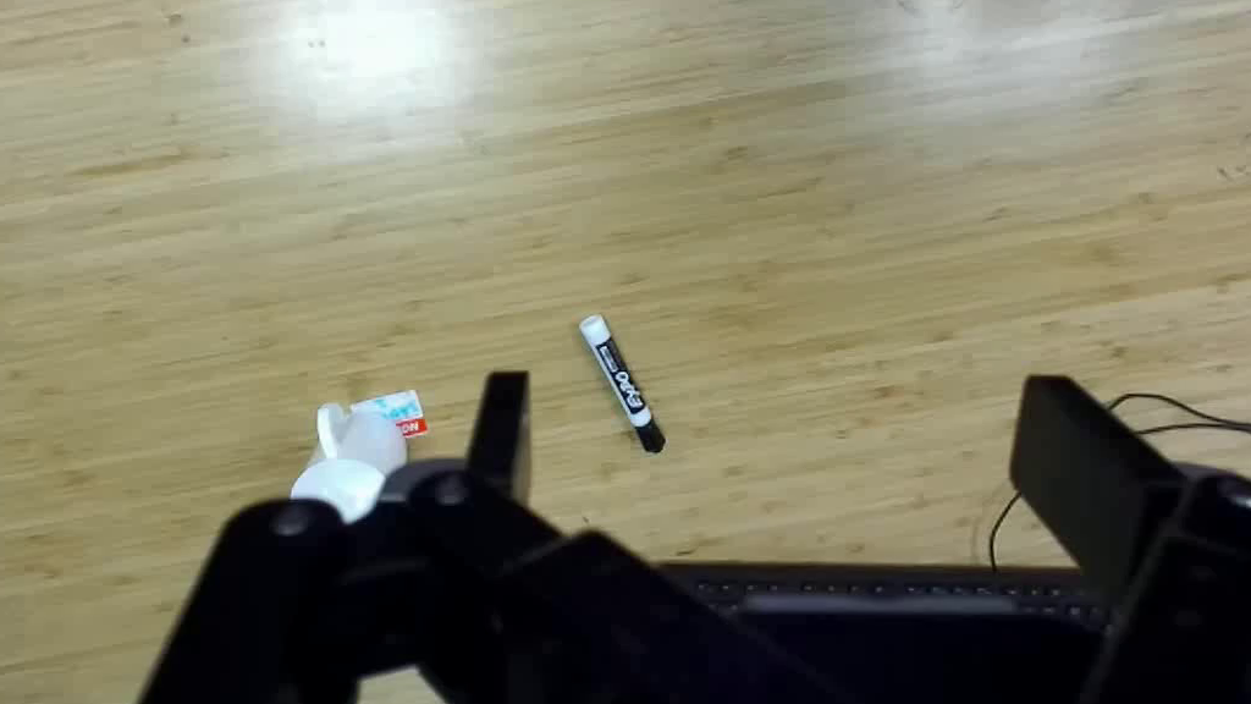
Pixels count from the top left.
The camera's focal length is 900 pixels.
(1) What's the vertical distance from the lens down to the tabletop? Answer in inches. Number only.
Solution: 24.5
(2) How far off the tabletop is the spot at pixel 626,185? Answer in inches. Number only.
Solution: 0.0
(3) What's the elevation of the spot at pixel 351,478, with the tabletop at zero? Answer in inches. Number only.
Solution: 2.9
